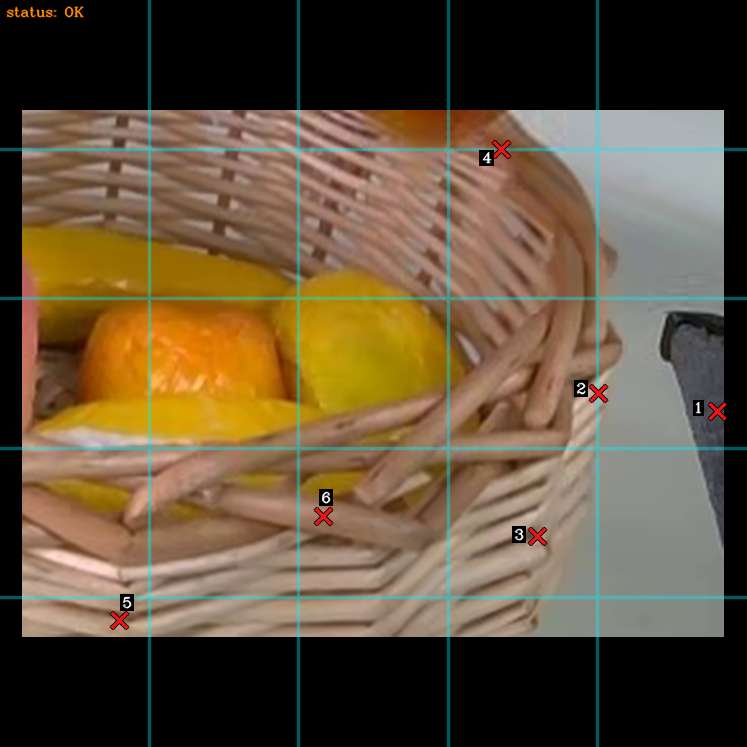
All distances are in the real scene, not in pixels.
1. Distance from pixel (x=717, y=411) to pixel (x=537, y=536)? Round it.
3 inches
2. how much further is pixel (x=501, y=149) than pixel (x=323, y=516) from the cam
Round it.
4 inches
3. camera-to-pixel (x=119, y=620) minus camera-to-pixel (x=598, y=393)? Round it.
-2 inches
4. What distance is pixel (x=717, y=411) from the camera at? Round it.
4 inches
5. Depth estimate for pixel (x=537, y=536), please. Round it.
7 inches
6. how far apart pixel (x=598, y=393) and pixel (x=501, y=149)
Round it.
3 inches
